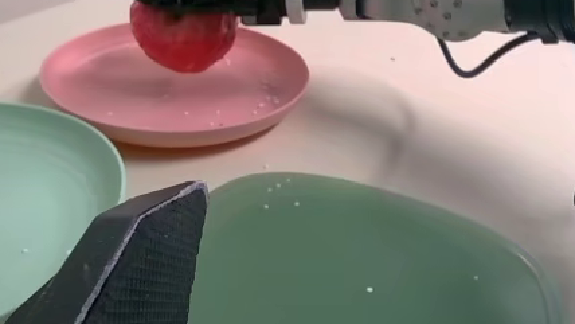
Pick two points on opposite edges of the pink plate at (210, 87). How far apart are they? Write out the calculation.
True span ≈ 18.4 cm
Opposite edges: (40, 82), (302, 91)
Span in pixels = √((302 - 40)² + (91 - 82)²) = 262 px
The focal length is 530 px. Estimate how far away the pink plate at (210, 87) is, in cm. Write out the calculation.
Distance from the camera = focal length × true span / span in pixels = 530 × 18.4 / 262 = 37.2 cm
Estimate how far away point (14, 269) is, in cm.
24.8
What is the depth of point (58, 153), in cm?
32.0
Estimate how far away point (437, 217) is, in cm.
31.6
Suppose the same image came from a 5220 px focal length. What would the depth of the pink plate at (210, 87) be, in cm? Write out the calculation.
Distance from the camera = focal length × true span / span in pixels = 5220 × 18.4 / 262 = 366.6 cm
